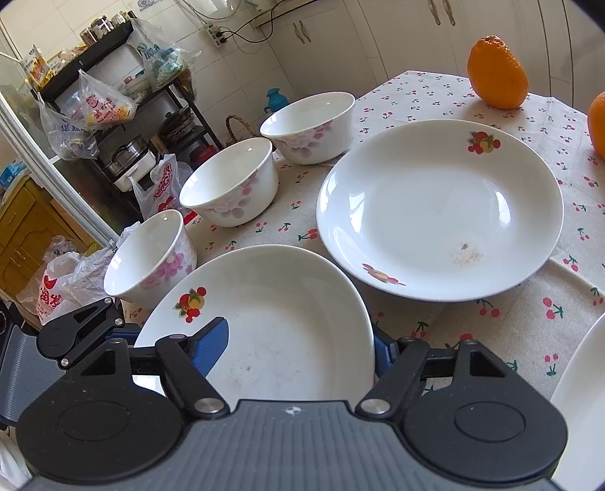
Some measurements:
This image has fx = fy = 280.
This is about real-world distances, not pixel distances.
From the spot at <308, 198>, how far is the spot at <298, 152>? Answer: ~5.1 cm
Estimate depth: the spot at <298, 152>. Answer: ~27.5 cm
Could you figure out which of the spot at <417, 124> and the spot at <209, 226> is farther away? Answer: The spot at <209, 226>
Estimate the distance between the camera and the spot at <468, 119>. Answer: ~25.2 cm
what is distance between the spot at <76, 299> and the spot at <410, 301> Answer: ~89.8 cm
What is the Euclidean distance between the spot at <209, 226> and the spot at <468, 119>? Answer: ~33.4 cm
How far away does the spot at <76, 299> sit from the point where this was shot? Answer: ~66.9 cm
